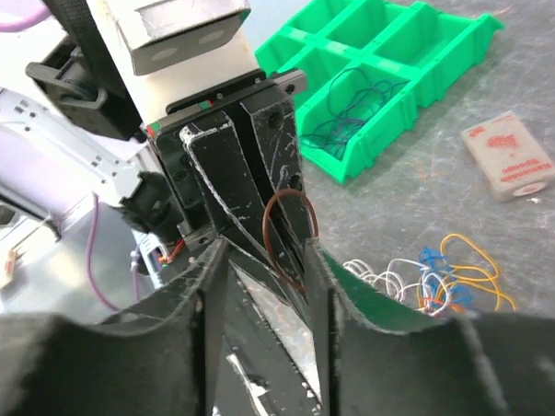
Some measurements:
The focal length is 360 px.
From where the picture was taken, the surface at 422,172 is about 516 mm away.
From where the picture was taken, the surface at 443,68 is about 528 mm away.
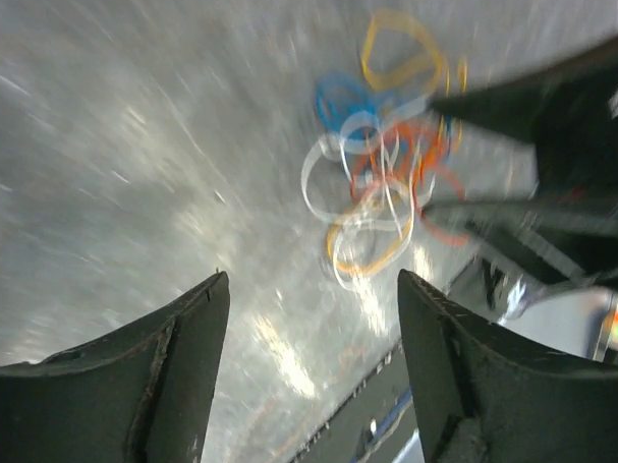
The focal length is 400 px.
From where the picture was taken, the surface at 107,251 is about 180 mm away.
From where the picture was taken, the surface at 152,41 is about 171 mm away.
